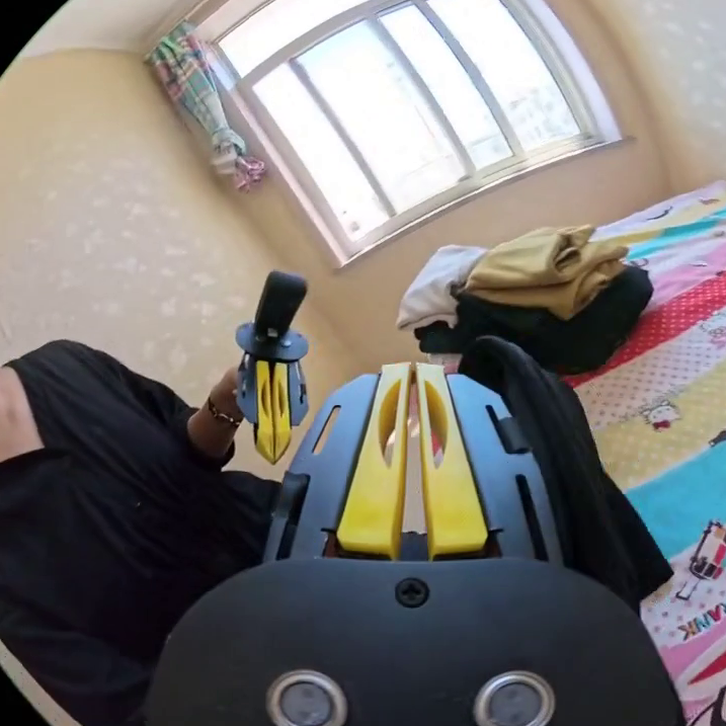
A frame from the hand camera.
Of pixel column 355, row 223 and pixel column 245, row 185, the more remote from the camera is pixel column 355, row 223.
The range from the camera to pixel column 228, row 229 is 1.28 m.
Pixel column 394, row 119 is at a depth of 1.17 m.
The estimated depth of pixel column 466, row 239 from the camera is 1.30 m.
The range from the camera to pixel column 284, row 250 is 1.54 m.
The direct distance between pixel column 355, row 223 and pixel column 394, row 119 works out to 0.61 m.
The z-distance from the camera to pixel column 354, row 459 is 0.08 m.
